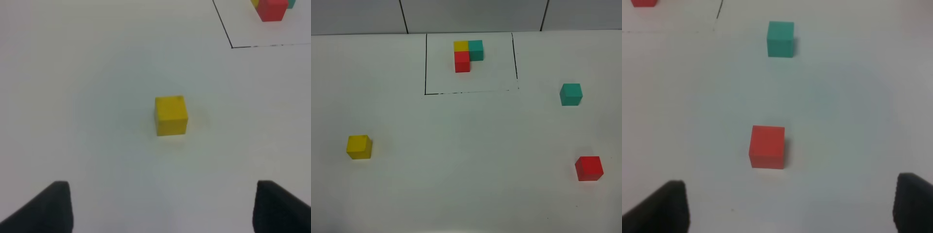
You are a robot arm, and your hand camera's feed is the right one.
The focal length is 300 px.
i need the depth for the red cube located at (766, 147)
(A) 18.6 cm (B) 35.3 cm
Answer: (B) 35.3 cm
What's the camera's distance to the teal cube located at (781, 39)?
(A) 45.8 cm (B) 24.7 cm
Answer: (A) 45.8 cm
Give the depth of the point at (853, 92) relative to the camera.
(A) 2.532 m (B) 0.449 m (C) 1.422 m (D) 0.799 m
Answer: (B) 0.449 m
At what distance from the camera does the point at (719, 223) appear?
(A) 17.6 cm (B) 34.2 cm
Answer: (B) 34.2 cm
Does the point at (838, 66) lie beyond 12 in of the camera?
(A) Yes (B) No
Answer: (A) Yes
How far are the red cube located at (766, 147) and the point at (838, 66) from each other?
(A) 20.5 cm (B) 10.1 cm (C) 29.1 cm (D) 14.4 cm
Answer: (A) 20.5 cm
